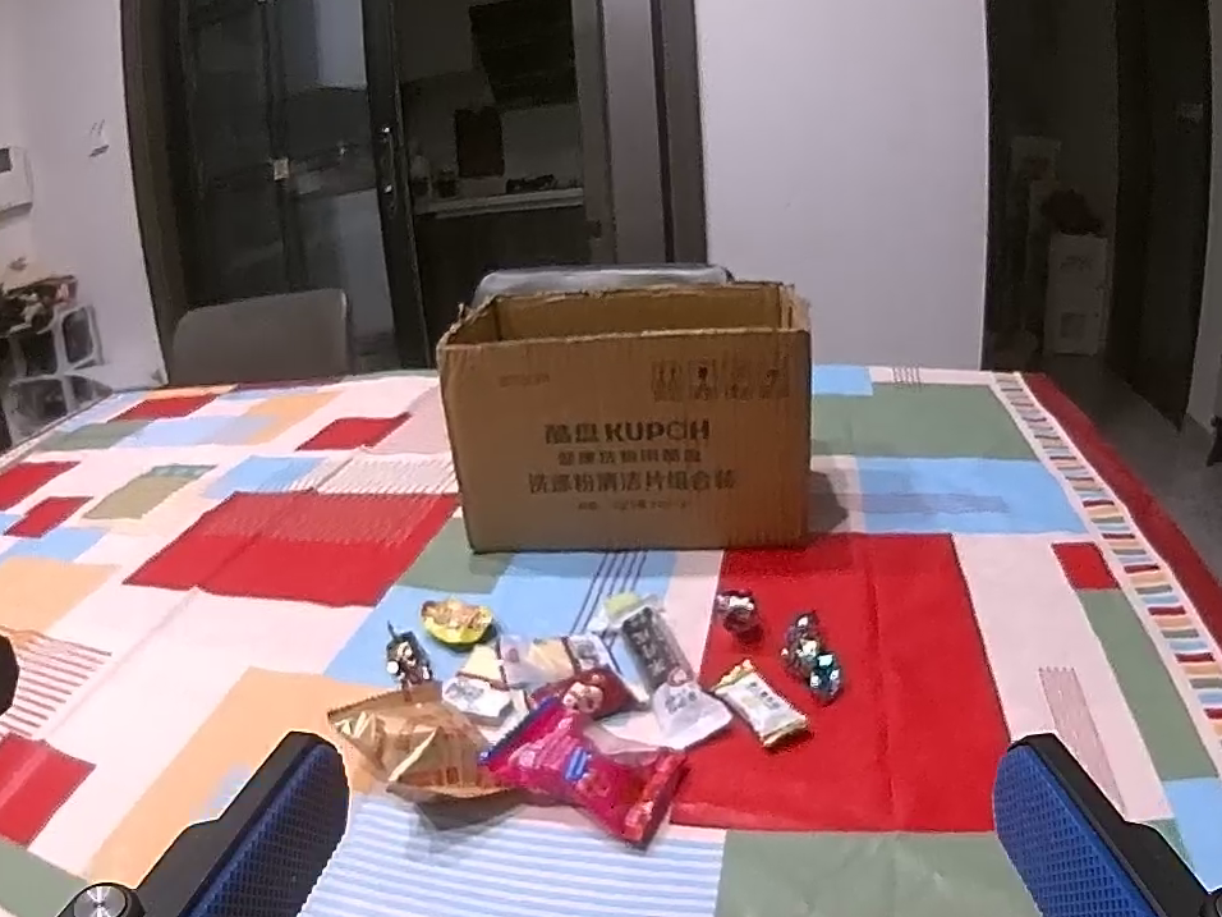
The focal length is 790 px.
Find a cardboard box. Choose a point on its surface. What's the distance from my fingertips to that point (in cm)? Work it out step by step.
Where the fingertips would meet: at (677, 719), depth ≈ 12.9 cm
Cardboard box: at (606, 421), depth ≈ 48.5 cm
Forward = object depth - fingertip depth = 48.5 - 12.9 = 35.6 cm
Right of the fingertips ≈ -4.1 cm
Down from the fingertips ≈ -8.6 cm
Distance = √(forward² + right² + down²) = √(35.6² + (-4.1)² + (-8.6)²) = 36.9 cm
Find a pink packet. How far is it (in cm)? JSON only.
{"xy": [556, 755], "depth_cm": 32.1}
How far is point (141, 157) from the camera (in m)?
1.66
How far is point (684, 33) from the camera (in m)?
1.40
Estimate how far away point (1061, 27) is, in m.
2.88
